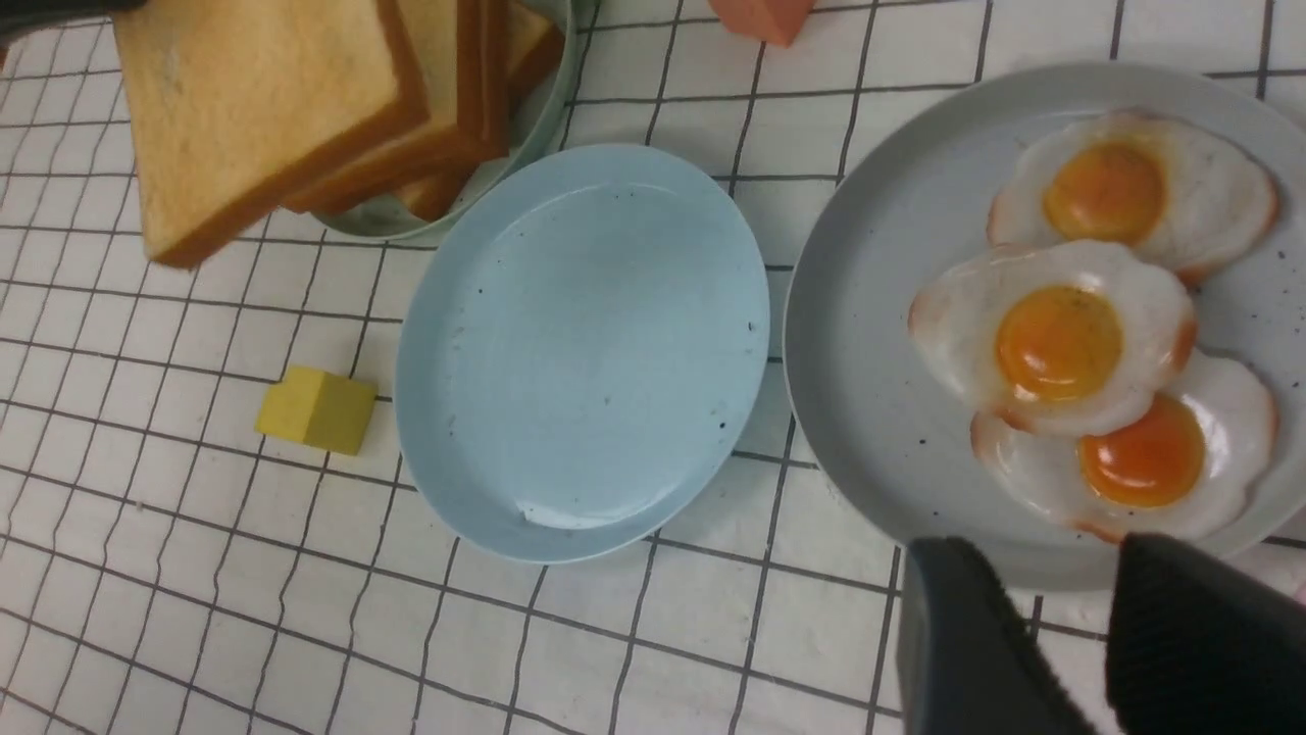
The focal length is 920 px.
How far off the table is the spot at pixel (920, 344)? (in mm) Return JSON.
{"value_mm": 16}

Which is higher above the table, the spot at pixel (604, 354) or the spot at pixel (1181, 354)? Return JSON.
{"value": "spot at pixel (1181, 354)"}

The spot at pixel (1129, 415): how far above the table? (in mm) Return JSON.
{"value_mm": 20}

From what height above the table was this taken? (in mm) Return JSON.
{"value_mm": 335}

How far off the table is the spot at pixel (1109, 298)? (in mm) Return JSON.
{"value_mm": 19}

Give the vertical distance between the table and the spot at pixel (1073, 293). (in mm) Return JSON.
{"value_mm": 19}

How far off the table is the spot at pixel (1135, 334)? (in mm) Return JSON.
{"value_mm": 22}

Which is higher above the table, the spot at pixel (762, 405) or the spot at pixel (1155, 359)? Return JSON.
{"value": "spot at pixel (1155, 359)"}

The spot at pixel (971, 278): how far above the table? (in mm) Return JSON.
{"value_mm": 17}

